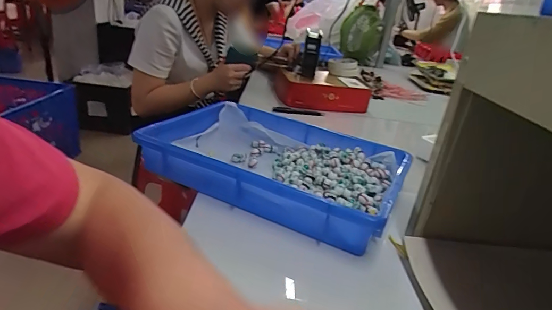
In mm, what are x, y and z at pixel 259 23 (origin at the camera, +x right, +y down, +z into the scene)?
(-59, -468, 1280)

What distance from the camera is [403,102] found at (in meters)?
1.137

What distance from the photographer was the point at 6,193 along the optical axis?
218mm

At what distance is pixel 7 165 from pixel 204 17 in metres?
0.957

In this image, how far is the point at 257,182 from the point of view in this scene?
0.448 m

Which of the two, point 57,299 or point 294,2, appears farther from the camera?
point 294,2

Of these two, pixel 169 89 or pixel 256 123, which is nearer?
pixel 256 123

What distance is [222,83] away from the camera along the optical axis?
103.0 centimetres

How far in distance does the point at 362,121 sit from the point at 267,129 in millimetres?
364

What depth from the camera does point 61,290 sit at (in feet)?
3.563

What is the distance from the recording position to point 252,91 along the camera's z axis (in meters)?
1.067

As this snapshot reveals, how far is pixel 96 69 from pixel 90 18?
342mm

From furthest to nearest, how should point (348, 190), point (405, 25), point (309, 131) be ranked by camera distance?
point (405, 25) > point (309, 131) > point (348, 190)

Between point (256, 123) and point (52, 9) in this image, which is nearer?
point (256, 123)

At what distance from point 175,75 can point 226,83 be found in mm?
169

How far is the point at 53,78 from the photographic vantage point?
244.8 centimetres

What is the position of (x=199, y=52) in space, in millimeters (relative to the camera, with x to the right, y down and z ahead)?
(-226, -303, 1062)

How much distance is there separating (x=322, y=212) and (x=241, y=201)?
11.5cm

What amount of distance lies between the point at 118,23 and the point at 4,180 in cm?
269.8

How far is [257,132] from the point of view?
0.686m

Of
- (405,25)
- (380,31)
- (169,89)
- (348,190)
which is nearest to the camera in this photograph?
(348,190)

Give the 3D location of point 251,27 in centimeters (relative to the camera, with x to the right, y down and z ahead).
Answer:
(-8.3, -43.9, 124.6)

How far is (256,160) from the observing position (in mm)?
596
